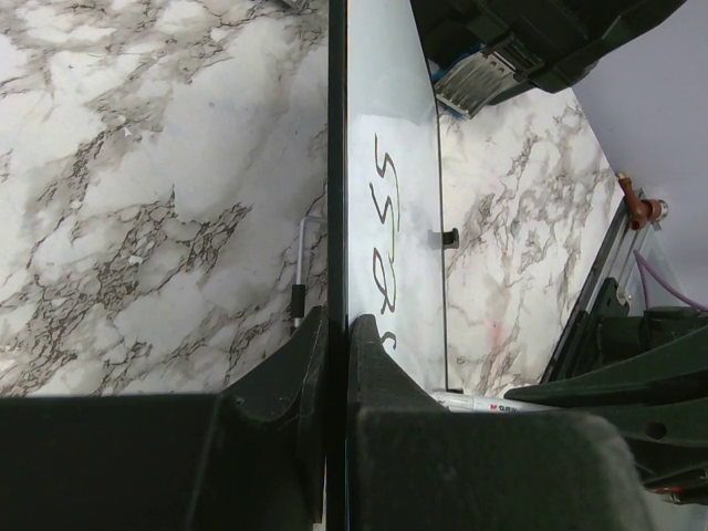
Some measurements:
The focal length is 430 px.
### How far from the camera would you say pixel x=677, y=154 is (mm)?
It's about 675 mm away.

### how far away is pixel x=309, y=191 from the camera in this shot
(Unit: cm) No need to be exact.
The camera is 36 cm from pixel x=309, y=191.

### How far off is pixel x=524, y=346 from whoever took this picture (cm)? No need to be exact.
The camera is 51 cm from pixel x=524, y=346.

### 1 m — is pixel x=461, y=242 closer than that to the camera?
Yes

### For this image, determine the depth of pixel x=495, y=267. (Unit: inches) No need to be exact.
I'd estimate 20 in.

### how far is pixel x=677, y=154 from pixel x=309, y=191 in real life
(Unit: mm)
Estimated: 639 mm.

